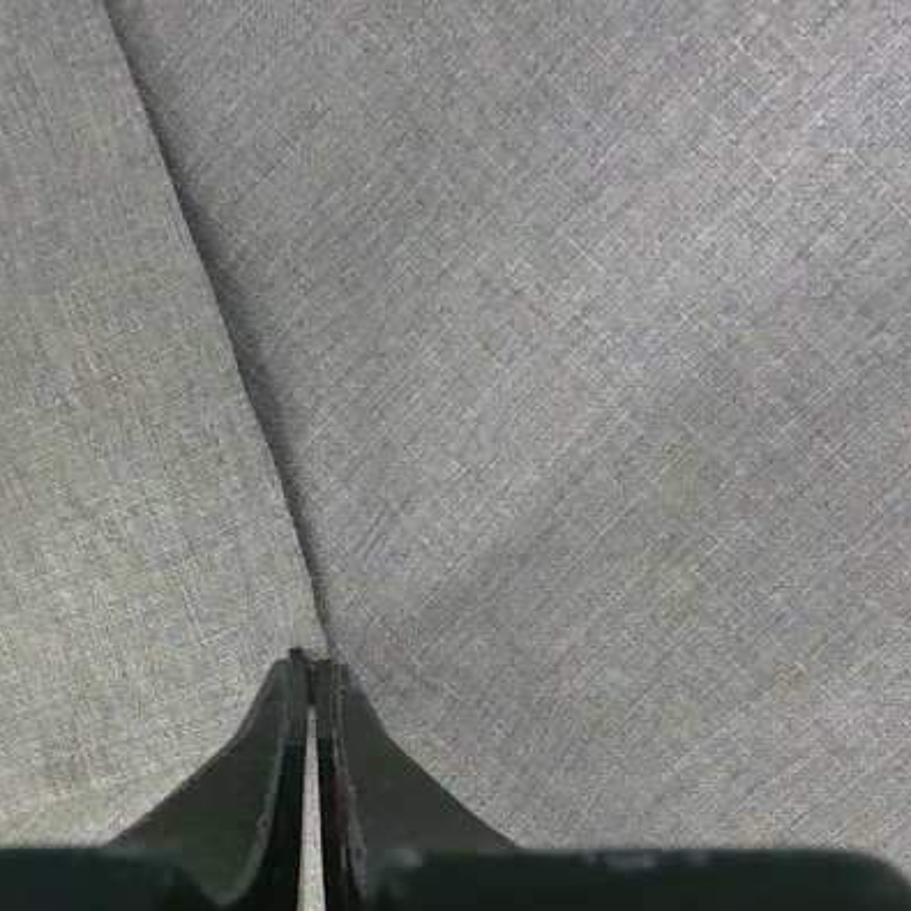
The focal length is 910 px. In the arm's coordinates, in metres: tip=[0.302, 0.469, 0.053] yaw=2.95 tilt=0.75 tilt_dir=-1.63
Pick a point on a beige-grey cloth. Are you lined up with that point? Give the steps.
Beige-grey cloth: pixel (644, 321)
Spot straight below the gripper: (337, 635)
Error right in the image ≈ 0.057 m
Error up in the image ≈ 0.061 m
Image right, in the arm's axes = (cos(yaw), sin(yaw)) = (cos(2.95), sin(2.95)) = (-0.982, 0.190)
Image up, in the arm's axes = (-sin(yaw), cos(yaw)) = (-0.190, -0.982)
Move = error right · image right + error up · image up = 0.057 · (-0.982, 0.190) + 0.061 · (-0.190, -0.982) = (-0.068, -0.049) m
New position = tip + move = (0.302, 0.469) + (-0.068, -0.049) = (0.234, 0.420) m
Length of the move = √((-0.068)² + (-0.049)²) = 0.084 m
Lined up (within 0.02 m)? 0.084 ≥ 0.02, so no
